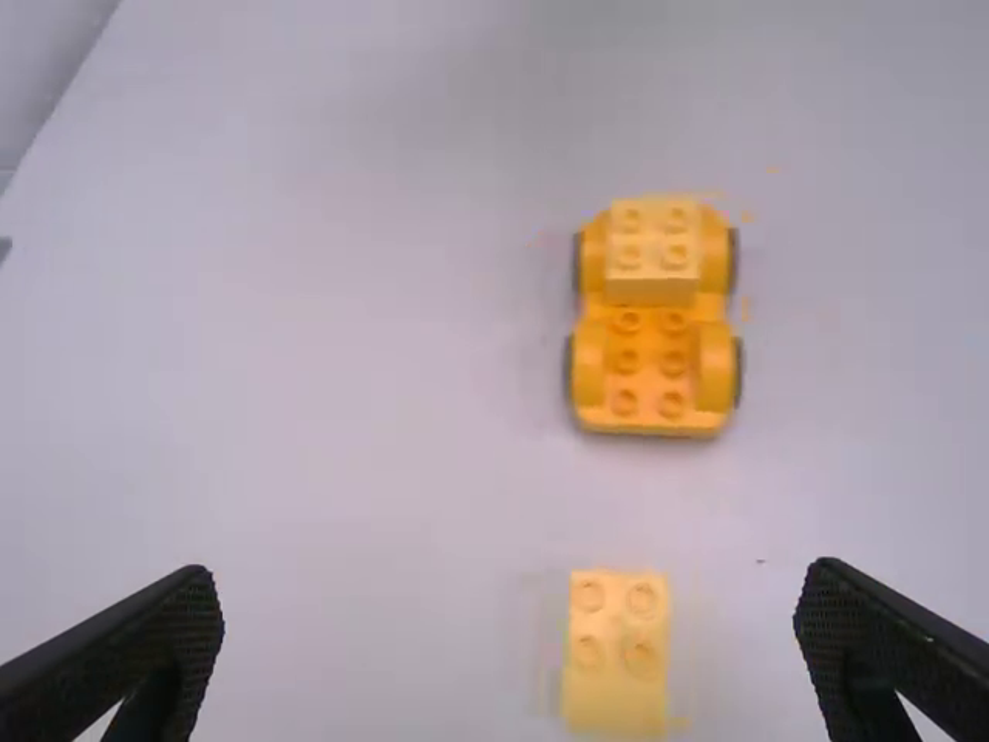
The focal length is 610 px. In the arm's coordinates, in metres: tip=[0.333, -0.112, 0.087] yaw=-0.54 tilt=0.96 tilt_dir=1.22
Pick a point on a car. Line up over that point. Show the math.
Car: pixel (654, 331)
Spot straight below the gripper: (600, 640)
Offset right in the picture: about 0.027 m
Offset up in the picture: about 0.105 m
Picture right, in the arm's axes = (cos(yaw), sin(yaw)) = (cos(-0.54), sin(-0.54)) = (0.858, -0.514)
Picture up, in the arm's axes = (-sin(yaw), cos(yaw)) = (0.514, 0.858)
Move = offset right * picture right + offset up * picture up = 0.027 * (0.858, -0.514) + 0.105 * (0.514, 0.858) = (0.077, 0.076) m
Goal = tip + move = (0.333, -0.112) + (0.077, 0.076) = (0.410, -0.036) m
Length of the move = sqrt(0.077^2 + 0.076^2) = 0.108 m
Lined up to begin with (within 0.02 m)? 0.108 >= 0.02, so no
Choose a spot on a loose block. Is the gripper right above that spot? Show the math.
Loose block: pixel (615, 651)
Spot straight below the gripper: (600, 640)
Offset right in the picture: about 0.004 m
Offset up in the picture: about -0.003 m
Picture right, in the arm's axes = (cos(yaw), sin(yaw)) = (cos(-0.54), sin(-0.54)) = (0.858, -0.514)
Picture up, in the arm's axes = (-sin(yaw), cos(yaw)) = (0.514, 0.858)
Move = offset right * picture right + offset up * picture up = 0.004 * (0.858, -0.514) + (-0.003) * (0.514, 0.858) = (0.002, -0.005) m
Goal = tip + move = (0.333, -0.112) + (0.002, -0.005) = (0.335, -0.117) m
Length of the move = sqrt(0.002^2 + (-0.005)^2) = 0.005 m
Lined up (within 0.02 m)? 0.005 < 0.02, so yes
